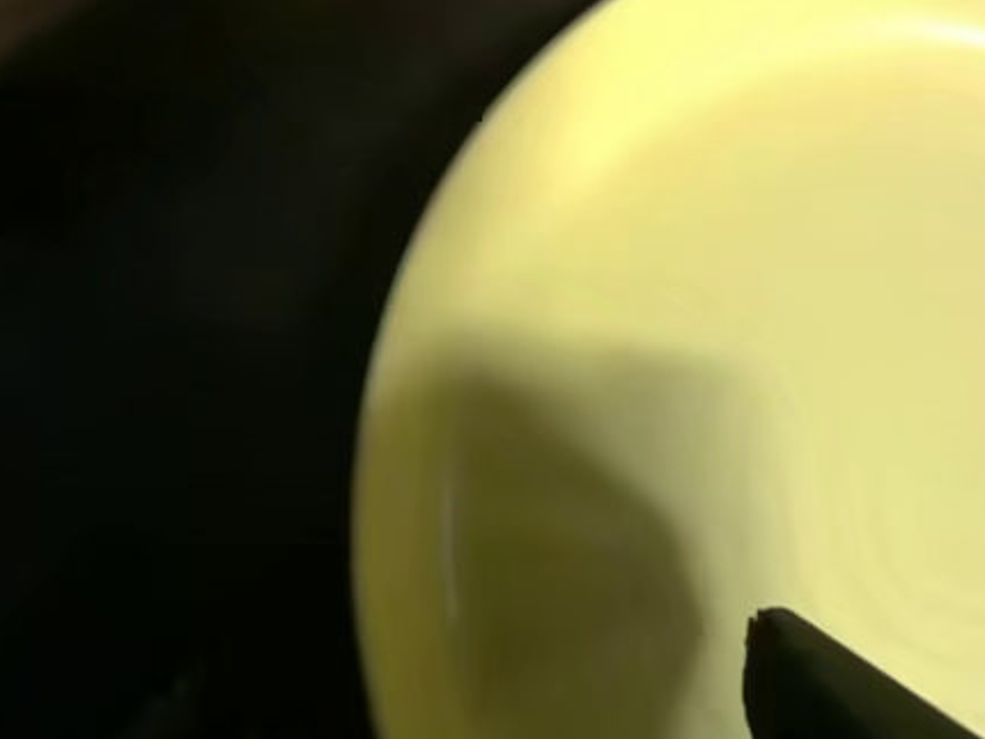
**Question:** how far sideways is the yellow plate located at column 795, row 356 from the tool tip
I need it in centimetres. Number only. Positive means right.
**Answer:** 4.8

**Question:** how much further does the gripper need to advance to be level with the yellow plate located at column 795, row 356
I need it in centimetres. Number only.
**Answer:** 3.3

